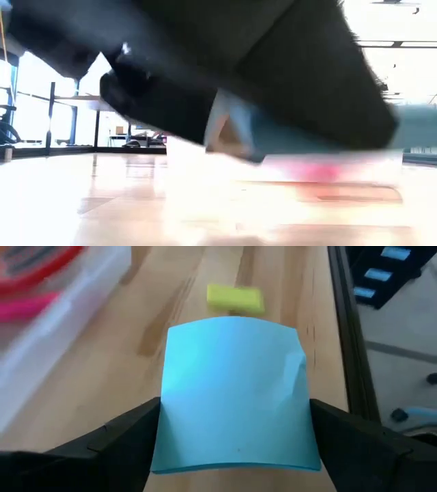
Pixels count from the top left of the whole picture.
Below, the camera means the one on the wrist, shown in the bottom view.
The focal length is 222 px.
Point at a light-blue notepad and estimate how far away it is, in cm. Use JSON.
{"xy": [235, 396], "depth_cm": 8.7}
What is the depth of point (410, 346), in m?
1.473
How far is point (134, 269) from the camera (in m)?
0.200
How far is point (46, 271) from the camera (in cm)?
14.3
